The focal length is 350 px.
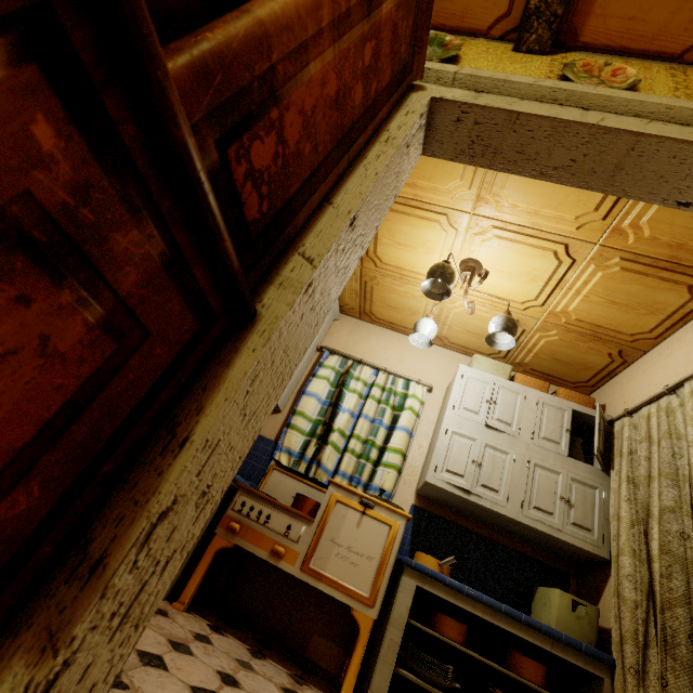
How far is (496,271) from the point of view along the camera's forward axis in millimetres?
2783

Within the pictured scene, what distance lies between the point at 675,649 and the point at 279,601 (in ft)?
7.65

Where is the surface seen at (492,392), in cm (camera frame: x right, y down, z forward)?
(136, 43, 324)

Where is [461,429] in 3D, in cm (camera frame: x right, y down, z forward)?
(95, 68, 285)

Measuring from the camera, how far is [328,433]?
10.5 ft

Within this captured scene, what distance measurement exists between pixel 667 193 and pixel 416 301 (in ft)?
7.34

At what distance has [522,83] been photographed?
1284mm

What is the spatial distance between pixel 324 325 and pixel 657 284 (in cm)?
277

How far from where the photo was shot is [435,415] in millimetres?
3422

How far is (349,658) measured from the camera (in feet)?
7.77

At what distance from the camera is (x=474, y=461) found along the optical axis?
8.71 feet

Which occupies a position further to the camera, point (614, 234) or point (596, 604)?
point (596, 604)

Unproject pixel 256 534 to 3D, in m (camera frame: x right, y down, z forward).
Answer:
(-0.60, 1.26, 2.32)

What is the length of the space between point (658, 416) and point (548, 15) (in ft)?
7.69

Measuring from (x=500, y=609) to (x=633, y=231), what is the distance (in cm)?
244

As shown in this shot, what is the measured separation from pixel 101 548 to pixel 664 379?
10.9 feet

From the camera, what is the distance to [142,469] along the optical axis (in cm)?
58

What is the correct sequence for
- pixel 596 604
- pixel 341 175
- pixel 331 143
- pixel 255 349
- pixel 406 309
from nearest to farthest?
1. pixel 255 349
2. pixel 331 143
3. pixel 341 175
4. pixel 596 604
5. pixel 406 309

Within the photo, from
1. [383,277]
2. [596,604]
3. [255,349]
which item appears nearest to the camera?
[255,349]

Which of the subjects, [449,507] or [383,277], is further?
[383,277]

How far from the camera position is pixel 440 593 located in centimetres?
213

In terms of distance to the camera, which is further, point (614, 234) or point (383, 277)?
point (383, 277)

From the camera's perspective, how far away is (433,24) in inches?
69.6
